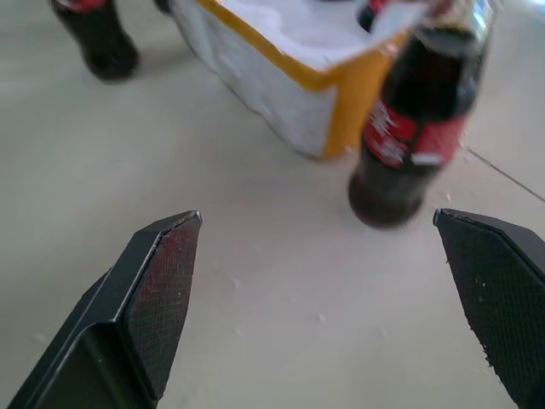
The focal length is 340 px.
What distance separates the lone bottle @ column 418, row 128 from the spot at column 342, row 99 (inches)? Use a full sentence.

The lone bottle @ column 418, row 128 and the spot at column 342, row 99 sit about 2.7 inches from each other.

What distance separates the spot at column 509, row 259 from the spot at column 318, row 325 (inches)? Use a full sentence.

The spot at column 509, row 259 and the spot at column 318, row 325 sit about 7.0 inches from each other.

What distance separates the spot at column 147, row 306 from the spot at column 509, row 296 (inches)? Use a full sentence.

The spot at column 147, row 306 and the spot at column 509, row 296 sit about 2.9 inches from each other.

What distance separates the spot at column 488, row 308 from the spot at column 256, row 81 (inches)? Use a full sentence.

The spot at column 488, row 308 and the spot at column 256, row 81 sit about 9.8 inches from each other.

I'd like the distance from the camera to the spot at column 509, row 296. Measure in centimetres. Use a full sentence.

The depth of the spot at column 509, row 296 is 6.9 centimetres.

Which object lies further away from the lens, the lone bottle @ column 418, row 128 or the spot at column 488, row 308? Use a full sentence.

When the lone bottle @ column 418, row 128 and the spot at column 488, row 308 are compared by camera distance, the farther is the lone bottle @ column 418, row 128.

